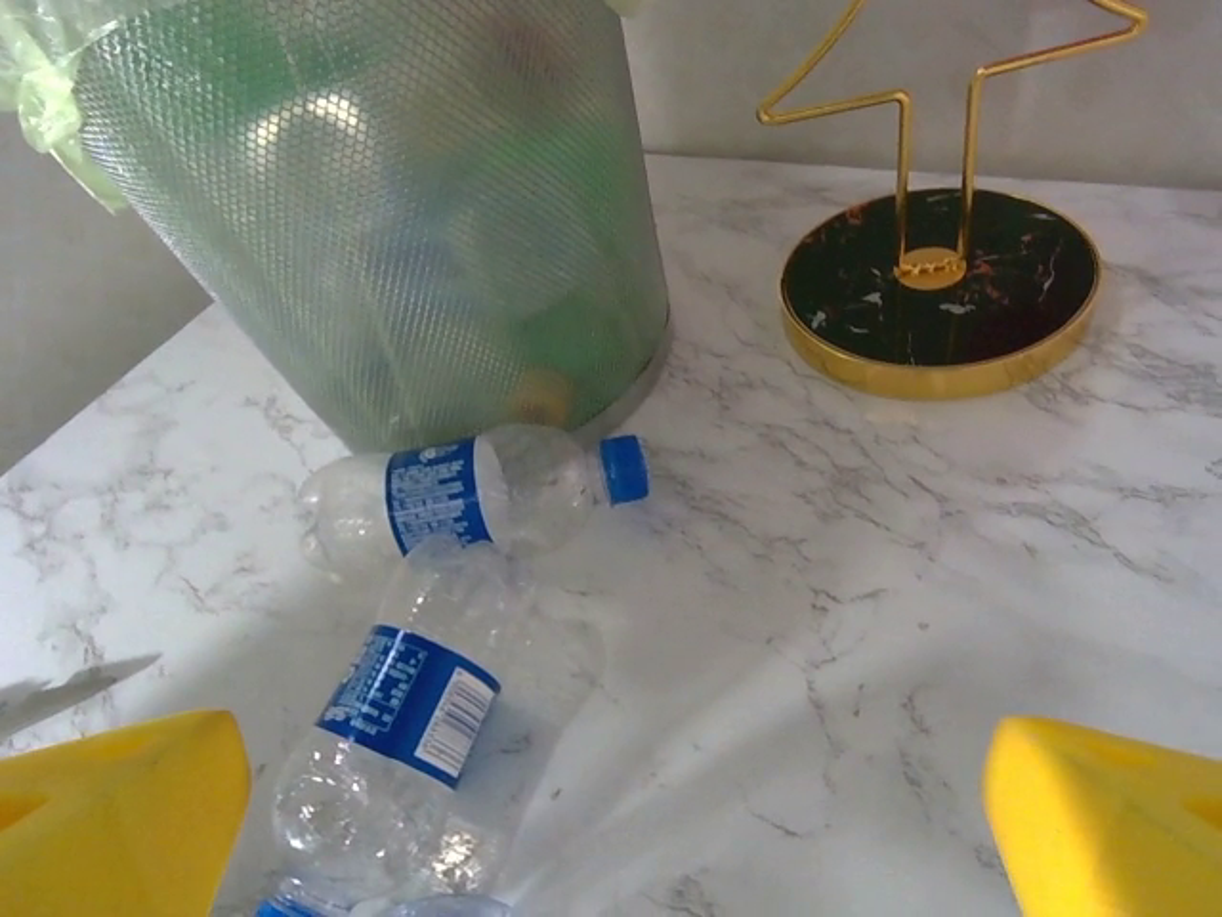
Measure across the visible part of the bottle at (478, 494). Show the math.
True size ≈ 15.4 cm
Endpoints: (304, 520), (646, 471)
Apparent size = √((646 − 304)² + (520 − 471)²) = 345 px
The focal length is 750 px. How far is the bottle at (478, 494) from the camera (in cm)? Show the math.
Distance = focal length × true size / apparent size = 750 × 15.4 / 345 = 33.5 cm
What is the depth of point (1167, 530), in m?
0.289
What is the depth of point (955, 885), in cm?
23.2
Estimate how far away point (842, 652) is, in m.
0.290
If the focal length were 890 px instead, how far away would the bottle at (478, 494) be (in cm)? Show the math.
Distance = focal length × true size / apparent size = 890 × 15.4 / 345 = 39.7 cm
